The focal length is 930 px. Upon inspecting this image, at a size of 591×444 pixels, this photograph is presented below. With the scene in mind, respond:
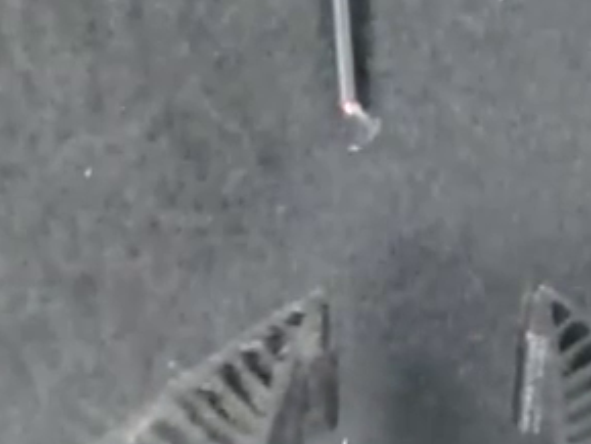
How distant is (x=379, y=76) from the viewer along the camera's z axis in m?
0.13

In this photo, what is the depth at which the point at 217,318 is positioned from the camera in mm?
135

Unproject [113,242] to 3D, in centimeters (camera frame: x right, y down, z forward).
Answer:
(-2.6, 0.3, 13.7)

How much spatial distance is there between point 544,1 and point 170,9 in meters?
0.05

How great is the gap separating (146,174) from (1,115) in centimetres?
2.3

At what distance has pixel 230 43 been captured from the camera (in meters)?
0.14

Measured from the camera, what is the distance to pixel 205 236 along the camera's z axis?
0.444ft

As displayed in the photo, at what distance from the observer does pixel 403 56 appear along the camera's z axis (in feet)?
0.43

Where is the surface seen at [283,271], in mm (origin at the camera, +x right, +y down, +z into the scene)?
(-2, 7, 133)

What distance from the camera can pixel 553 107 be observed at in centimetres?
12.9

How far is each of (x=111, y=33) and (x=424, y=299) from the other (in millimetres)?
59

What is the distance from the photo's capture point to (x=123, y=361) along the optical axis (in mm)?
137

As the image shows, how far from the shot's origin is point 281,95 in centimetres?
13.5

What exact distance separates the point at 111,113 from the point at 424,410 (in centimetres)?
6.2

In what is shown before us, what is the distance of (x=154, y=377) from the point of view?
13.6 centimetres

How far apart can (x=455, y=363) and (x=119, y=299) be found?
0.159ft

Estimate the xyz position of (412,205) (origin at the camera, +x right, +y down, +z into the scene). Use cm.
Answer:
(1.7, -0.2, 13.1)
